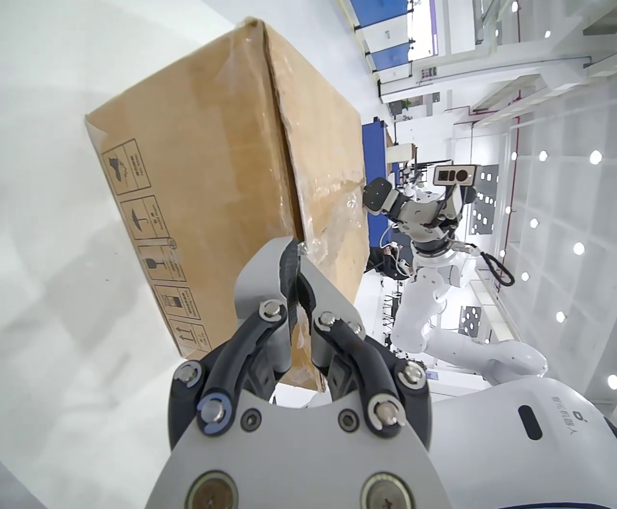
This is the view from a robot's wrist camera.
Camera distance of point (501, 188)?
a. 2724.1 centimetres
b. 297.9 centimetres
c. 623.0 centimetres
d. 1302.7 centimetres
c
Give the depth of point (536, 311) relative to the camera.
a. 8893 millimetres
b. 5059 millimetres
b
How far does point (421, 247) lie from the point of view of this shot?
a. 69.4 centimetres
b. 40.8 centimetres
b
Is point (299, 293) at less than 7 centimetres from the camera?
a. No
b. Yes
a
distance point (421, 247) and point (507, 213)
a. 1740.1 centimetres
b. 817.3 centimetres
b
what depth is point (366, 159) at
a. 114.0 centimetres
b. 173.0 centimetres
a
